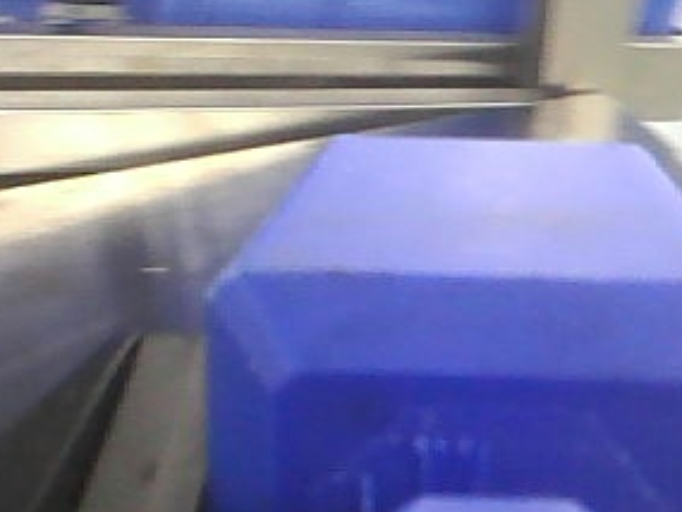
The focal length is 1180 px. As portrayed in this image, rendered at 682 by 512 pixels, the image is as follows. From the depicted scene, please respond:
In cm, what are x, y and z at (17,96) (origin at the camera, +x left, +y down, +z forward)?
(18.1, -9.1, 68.6)

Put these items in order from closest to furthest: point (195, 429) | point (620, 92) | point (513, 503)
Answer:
point (513, 503) → point (195, 429) → point (620, 92)

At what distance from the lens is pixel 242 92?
2.483 feet

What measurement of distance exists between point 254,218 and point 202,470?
573 mm

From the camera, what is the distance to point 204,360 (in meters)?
0.102

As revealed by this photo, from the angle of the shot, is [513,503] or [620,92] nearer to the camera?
[513,503]

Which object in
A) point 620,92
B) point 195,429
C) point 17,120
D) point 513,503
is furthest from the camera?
point 620,92

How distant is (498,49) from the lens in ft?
2.710

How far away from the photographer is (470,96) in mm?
807

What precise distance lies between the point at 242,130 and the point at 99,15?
12.2 cm

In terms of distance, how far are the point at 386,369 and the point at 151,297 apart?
0.515 meters

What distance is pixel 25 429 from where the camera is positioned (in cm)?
9.8

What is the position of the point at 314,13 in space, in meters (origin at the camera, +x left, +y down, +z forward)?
(0.018, -0.165, 0.796)

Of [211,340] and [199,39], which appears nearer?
[211,340]

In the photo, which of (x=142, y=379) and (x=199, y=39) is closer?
(x=142, y=379)

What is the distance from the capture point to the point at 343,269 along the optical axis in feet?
0.295

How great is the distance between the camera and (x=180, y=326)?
0.567 m

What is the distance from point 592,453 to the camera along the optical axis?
0.274 ft

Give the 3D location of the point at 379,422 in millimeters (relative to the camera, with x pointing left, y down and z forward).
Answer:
(-3, 12, 85)

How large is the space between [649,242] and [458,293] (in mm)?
18

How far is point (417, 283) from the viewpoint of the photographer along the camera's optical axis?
0.088m

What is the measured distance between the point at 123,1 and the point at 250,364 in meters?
0.723

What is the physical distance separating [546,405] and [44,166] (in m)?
0.636
